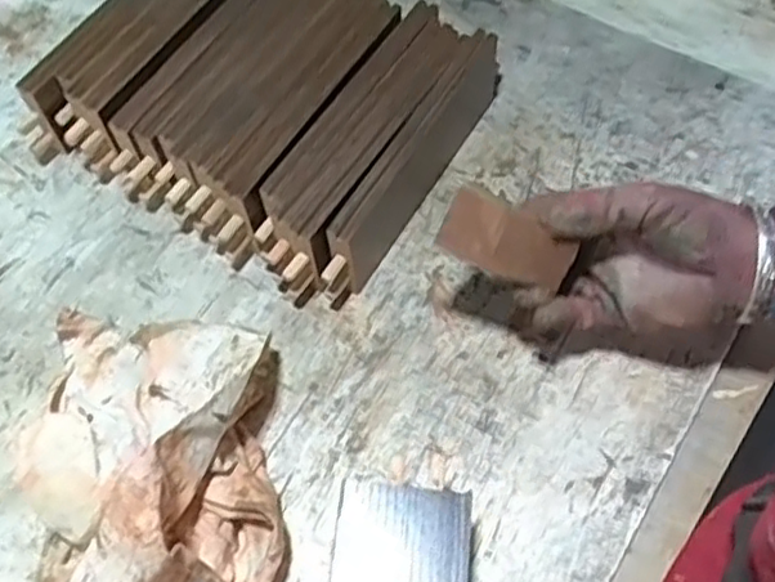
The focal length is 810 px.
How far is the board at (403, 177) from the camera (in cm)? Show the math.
Edges: (497, 40), (344, 261)
True size ≈ 17.6 cm
Apparent size = √((497 - 344)² + (261 - 40)²) = 269 px
Distance from the camera = focal length · true size / apparent size = 810 · 17.6 / 269 = 53.0 cm
